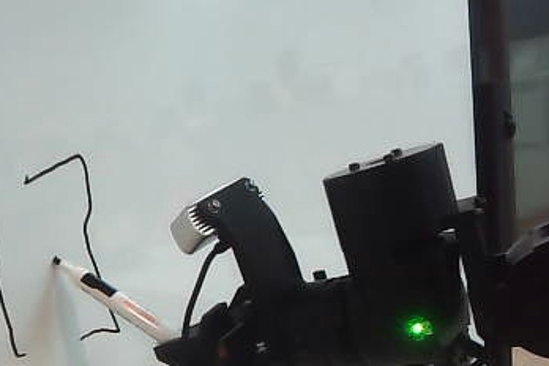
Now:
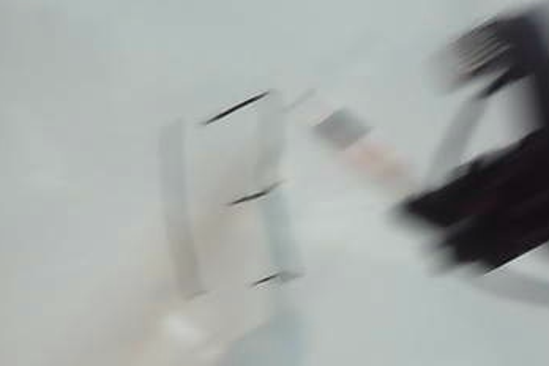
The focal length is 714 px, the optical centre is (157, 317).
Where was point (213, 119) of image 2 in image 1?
[26, 182]
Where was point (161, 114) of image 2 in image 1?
out of view
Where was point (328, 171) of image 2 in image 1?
[140, 228]
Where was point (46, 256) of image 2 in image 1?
out of view
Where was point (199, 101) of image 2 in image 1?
[8, 166]
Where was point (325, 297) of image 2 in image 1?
[148, 347]
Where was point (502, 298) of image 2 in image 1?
hidden
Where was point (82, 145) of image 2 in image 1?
out of view
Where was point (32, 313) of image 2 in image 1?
out of view
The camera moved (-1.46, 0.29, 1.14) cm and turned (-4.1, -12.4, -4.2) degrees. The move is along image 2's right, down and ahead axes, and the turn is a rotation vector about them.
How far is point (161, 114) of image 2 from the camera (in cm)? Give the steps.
Match in image 1: out of view, so can't triangulate
Depth by eye ≈ 49.6 cm
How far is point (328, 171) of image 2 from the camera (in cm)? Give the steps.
Match in image 1: (140, 228)
Lens distortion: small
With the camera's turn undone = (140, 228) rotated by (4.1, 12.4, 4.2) degrees = (306, 178)
Parallax in x = 306 − 328 = -22 px
Pixels from centre = 306 − 157 = 149 px
Depth = (focal length × move right − pixels from centre × move ahead) ÷ parallax = (714 × (-1.46) − 149 × 1.14) ÷ (-22) = (-1042.44 − 169.86) ÷ (-22) = -1212.3 ÷ (-22) = 55.1 cm
